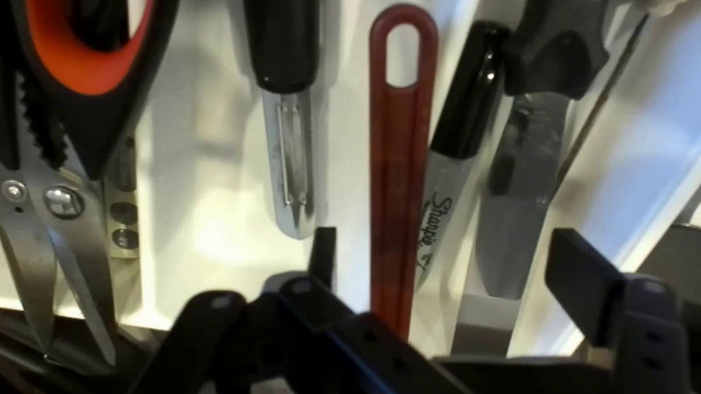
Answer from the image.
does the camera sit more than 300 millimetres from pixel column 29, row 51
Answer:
no
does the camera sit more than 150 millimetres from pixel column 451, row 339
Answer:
yes
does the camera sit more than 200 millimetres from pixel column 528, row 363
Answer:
no
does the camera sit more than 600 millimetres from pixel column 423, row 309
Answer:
no
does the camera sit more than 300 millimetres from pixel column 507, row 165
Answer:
no
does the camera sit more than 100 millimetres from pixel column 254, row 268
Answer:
yes
